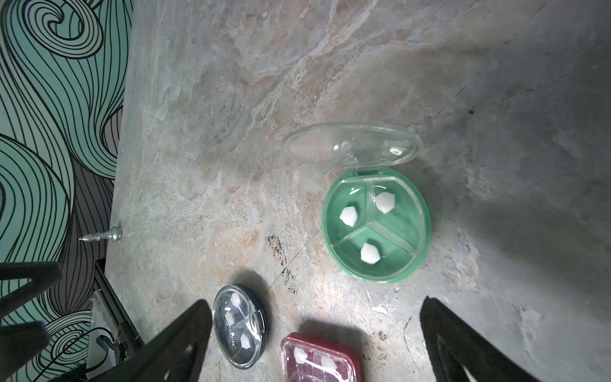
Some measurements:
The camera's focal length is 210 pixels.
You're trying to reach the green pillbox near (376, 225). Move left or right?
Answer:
Right
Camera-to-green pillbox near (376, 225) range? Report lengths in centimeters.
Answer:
15.4 centimetres
